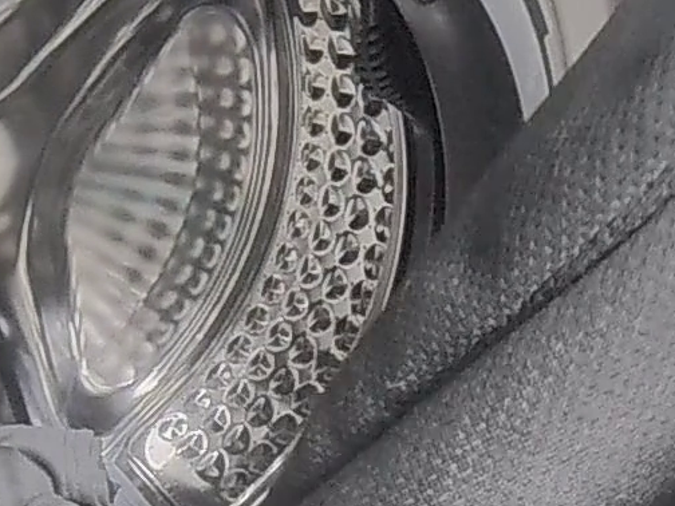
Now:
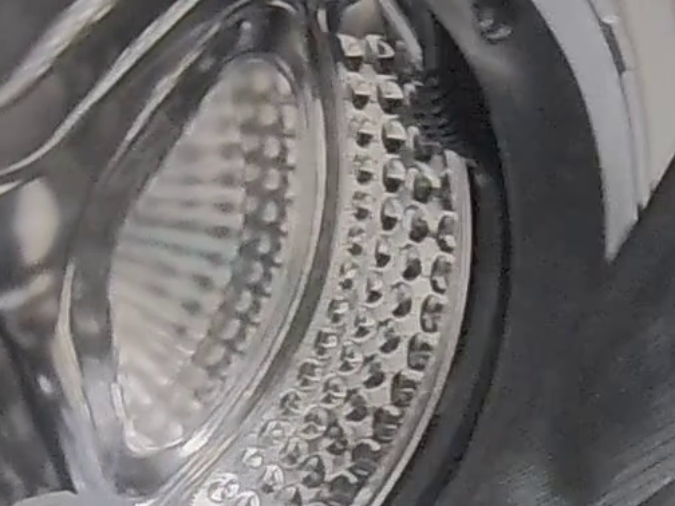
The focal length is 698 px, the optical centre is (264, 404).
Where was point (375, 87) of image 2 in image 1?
[328, 43]
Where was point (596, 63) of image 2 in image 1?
[519, 27]
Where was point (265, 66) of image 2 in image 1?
[222, 18]
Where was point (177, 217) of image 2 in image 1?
[133, 163]
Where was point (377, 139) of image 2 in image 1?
[328, 93]
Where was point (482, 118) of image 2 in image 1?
[419, 73]
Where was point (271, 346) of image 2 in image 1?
[222, 291]
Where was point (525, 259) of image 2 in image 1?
[455, 204]
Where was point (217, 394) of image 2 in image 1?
[169, 336]
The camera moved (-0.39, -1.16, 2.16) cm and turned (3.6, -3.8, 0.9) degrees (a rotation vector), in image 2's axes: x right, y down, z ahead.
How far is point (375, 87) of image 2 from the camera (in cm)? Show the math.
Match in image 1: (328, 43)
Lens distortion: too large to triangulate
Depth by eye ≈ 43.6 cm
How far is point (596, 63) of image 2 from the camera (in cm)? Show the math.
Match in image 1: (519, 27)
Lens distortion: too large to triangulate
Depth by eye ≈ 18.8 cm
